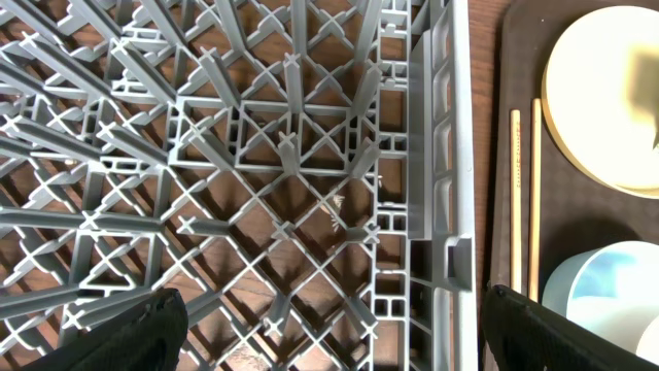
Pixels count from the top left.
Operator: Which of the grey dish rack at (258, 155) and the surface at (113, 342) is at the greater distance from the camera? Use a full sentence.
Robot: Comparing the surface at (113, 342) and the grey dish rack at (258, 155), the more distant object is the grey dish rack at (258, 155).
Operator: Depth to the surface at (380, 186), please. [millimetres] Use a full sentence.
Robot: The distance between the lens and the surface at (380, 186) is 291 millimetres.
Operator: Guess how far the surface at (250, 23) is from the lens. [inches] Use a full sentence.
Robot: The surface at (250, 23) is at a depth of 12.0 inches.
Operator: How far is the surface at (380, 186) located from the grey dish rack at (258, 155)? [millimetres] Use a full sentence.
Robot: The distance from the surface at (380, 186) to the grey dish rack at (258, 155) is 107 millimetres.
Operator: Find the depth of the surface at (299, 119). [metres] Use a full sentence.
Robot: Measured from the camera, the surface at (299, 119) is 0.283 metres away.
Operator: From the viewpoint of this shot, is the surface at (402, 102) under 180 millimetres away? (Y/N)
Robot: N.
